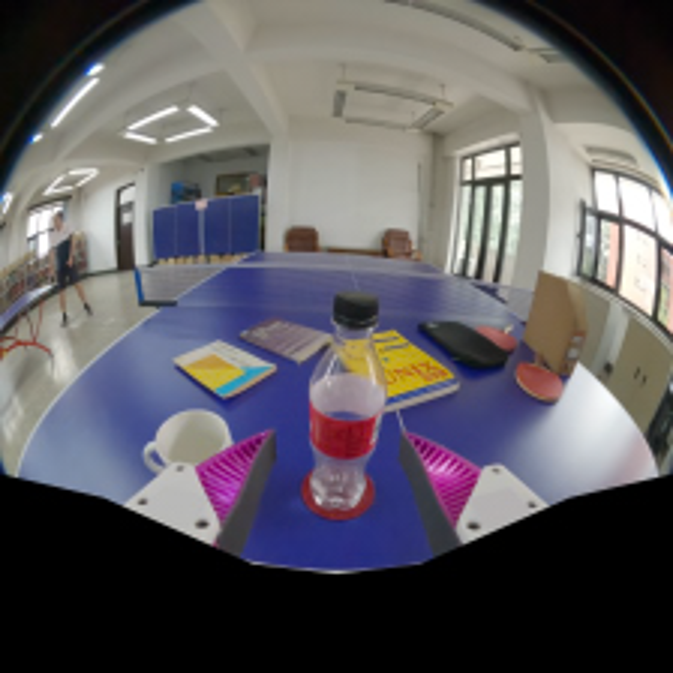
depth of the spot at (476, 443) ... 14 in.
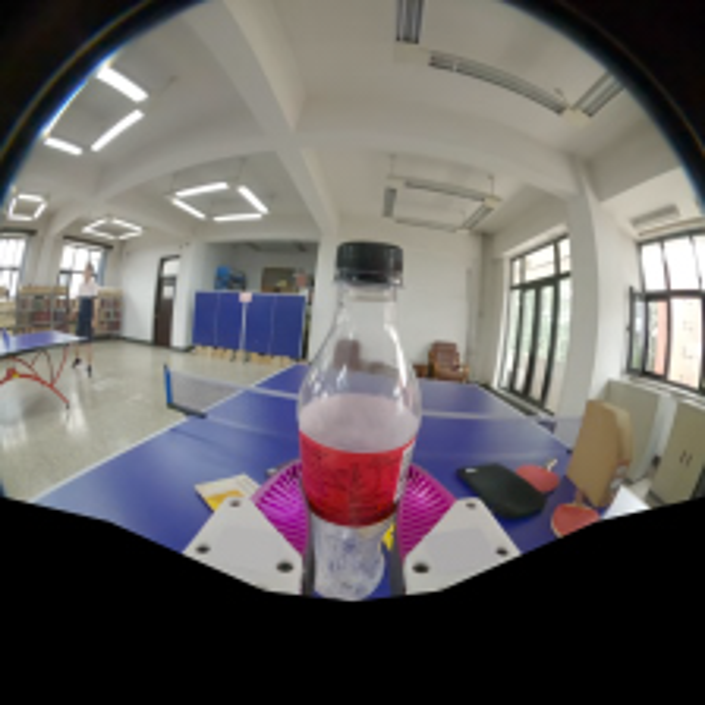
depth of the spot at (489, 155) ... 78 in.
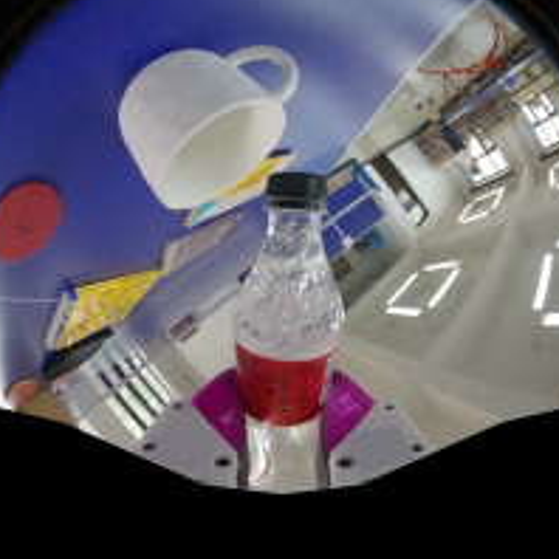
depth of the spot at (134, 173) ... 8 in.
